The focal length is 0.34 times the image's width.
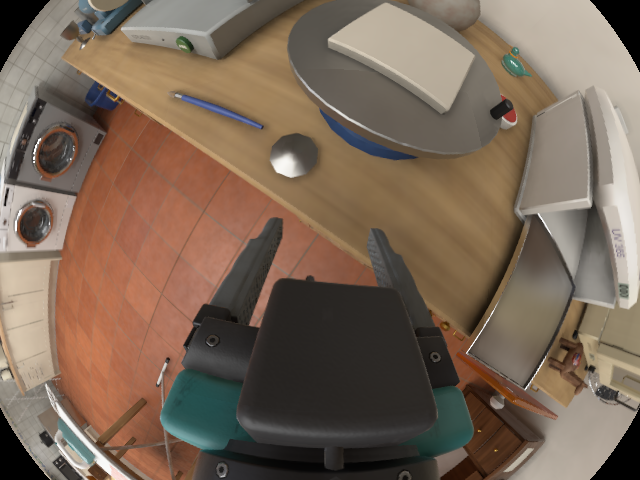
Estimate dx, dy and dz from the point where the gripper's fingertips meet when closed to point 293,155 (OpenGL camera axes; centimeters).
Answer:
(-3.1, 7.9, -3.8)

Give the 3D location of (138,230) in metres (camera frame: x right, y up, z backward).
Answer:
(-1.190, 0.062, -1.081)

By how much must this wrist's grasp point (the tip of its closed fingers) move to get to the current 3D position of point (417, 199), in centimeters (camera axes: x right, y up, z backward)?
(10.2, 3.9, -5.1)

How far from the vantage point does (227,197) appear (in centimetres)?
109.1

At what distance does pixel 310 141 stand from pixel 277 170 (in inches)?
1.83

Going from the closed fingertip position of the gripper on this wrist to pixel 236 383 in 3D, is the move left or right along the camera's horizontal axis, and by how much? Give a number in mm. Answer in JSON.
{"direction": "left", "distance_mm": 26}

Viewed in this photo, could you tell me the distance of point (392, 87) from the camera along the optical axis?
0.132m

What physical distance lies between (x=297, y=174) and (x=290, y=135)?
0.151ft

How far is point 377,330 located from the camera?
0.038m

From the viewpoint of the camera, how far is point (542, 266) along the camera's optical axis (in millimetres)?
203

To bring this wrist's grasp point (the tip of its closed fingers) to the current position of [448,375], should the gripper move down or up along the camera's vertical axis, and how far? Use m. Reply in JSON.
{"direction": "down", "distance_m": 0.046}

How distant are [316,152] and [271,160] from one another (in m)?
0.048

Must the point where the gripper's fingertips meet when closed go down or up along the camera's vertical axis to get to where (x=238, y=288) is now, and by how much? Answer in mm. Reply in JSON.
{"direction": "down", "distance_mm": 27}

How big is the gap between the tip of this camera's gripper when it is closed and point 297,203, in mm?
65

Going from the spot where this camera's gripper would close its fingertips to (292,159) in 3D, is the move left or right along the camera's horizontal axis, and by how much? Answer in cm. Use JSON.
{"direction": "left", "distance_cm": 3.2}

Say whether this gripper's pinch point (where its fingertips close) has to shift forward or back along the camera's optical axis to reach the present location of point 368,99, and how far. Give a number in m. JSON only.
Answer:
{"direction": "back", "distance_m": 0.037}

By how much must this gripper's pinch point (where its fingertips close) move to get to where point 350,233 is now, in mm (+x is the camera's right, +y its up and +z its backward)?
(26, 1, -50)

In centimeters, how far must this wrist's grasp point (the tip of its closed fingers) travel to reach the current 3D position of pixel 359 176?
8.7

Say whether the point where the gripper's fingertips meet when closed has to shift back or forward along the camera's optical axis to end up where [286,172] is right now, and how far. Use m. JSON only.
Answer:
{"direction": "forward", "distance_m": 0.044}

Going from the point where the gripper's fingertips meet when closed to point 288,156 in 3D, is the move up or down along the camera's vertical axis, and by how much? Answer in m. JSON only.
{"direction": "up", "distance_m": 0.078}
